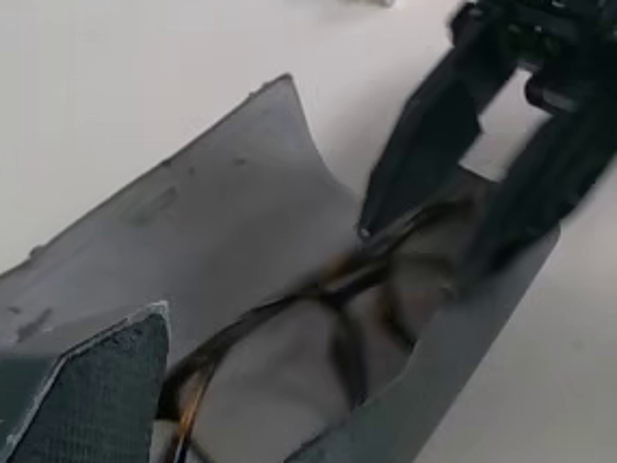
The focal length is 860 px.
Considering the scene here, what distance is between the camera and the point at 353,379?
24.0 centimetres

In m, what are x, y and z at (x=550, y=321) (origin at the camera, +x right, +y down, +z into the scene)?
(0.076, 0.028, 0.260)

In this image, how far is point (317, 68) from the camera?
1.275 feet

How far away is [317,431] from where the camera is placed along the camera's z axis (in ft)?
0.751

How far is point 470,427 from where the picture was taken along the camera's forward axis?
0.230m

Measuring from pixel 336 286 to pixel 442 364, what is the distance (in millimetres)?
52

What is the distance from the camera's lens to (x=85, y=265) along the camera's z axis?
25.0 cm

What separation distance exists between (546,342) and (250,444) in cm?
9.4

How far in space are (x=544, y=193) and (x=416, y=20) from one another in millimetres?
217

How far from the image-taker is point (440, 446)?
0.225m

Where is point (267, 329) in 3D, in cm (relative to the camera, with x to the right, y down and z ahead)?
(-1.2, 2.9, 25.3)

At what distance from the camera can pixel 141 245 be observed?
26.0 centimetres

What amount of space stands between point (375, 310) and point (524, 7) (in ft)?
0.325

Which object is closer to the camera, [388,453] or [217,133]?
[388,453]

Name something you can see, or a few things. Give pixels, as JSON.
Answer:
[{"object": "wire-framed glasses", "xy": [323, 329]}]

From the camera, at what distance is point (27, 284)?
0.239 metres
